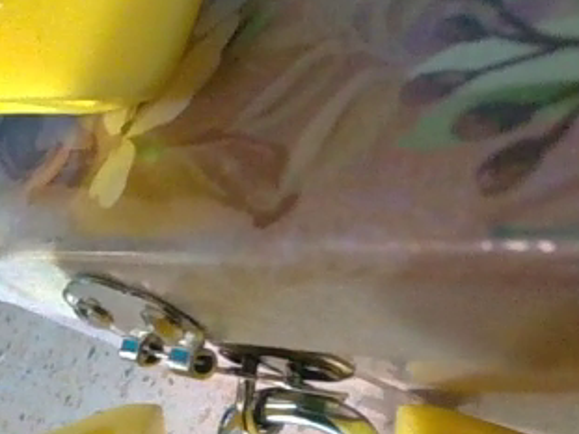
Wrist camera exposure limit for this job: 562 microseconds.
Prompt: I'm checking: the spot near (352, 431) further than 5 in from the camera? Answer yes or no.
Response: No

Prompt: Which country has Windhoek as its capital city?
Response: Namibia

Prompt: Point (458, 148) from the spot near (352, 431), distance? Use inches. Tell me briefly.
Response: 2.4 in

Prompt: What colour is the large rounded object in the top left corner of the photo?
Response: Bright yellow

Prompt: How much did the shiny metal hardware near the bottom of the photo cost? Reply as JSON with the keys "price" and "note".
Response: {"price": null, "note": "The photo can't show what the metal hardware cost."}

Prompt: Of point (2, 336) and point (209, 421), which is a longer way from the camera? Answer in a sentence.
Response: It's point (2, 336).

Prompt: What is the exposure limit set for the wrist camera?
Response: 562 microseconds

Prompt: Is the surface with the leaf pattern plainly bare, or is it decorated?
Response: It is decorated with a printed plant design.

